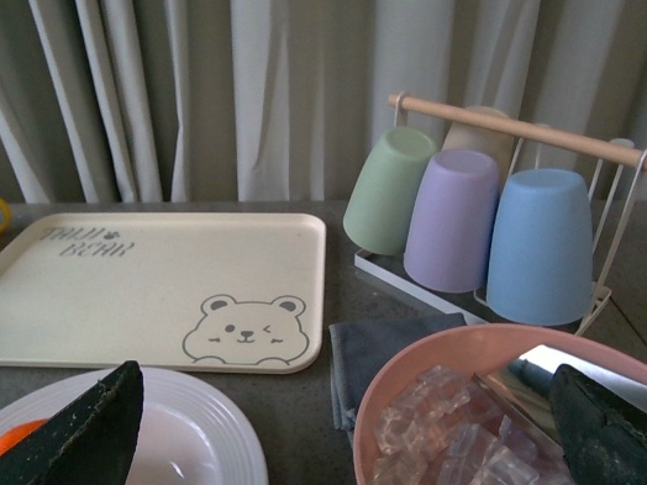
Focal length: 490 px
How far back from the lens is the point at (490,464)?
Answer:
25.5 cm
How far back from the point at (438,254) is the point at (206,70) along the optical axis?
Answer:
20.4 cm
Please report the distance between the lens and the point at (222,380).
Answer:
40.6 cm
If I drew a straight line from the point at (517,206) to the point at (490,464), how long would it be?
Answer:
18.5 cm
